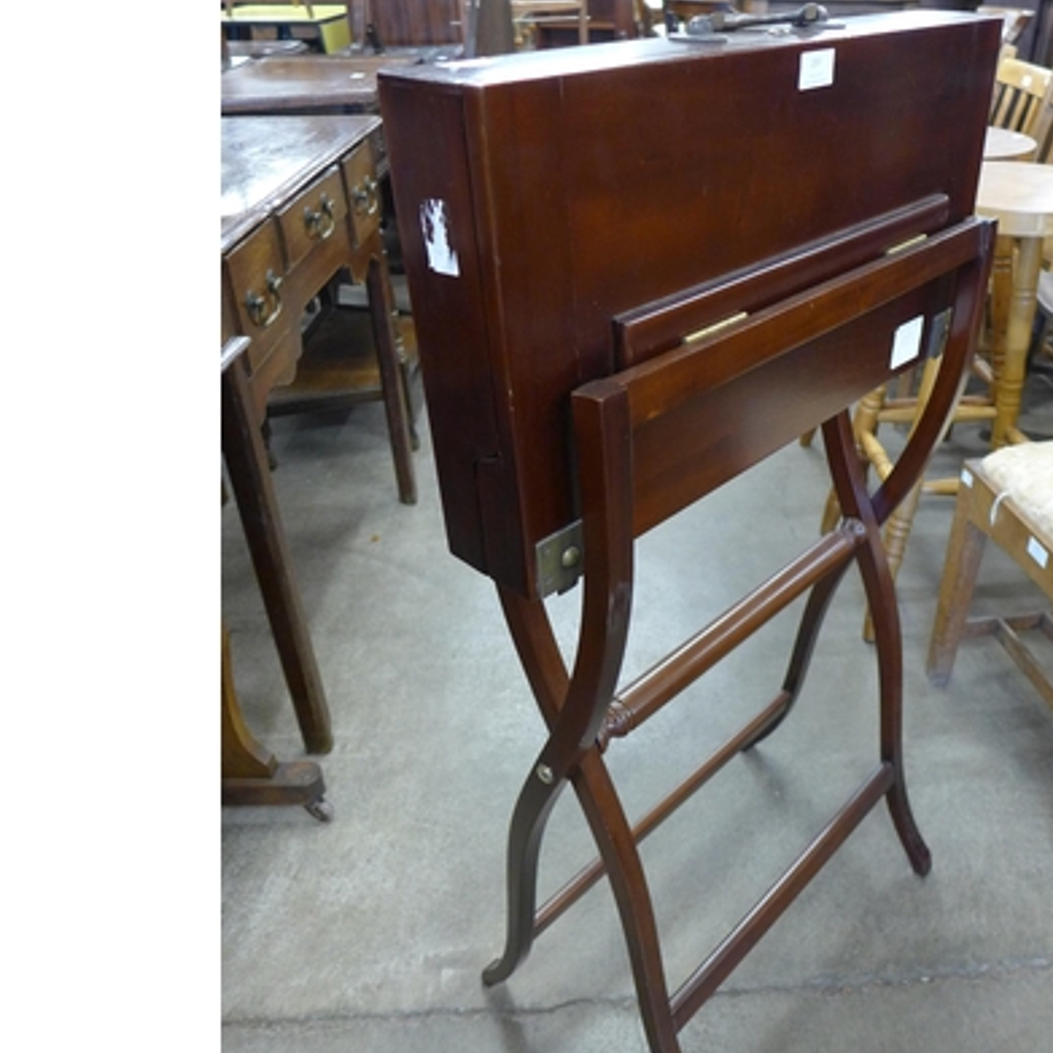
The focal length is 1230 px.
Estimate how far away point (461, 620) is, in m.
2.064
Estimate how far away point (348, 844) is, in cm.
165.9
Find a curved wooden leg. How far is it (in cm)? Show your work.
Location: (879, 631)
Edge pixels: (841, 416), (922, 873)
Span in pixels = √((922 - 841)² + (873 - 416)²) = 464 px
Actual span ≈ 52.6 cm
Distance from the camera = focal length · actual span / span in pixels = 1230 · 52.6 / 464 = 139.4 cm
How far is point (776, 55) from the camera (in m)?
0.960
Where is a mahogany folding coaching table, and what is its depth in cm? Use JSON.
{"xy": [680, 378], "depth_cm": 95.0}
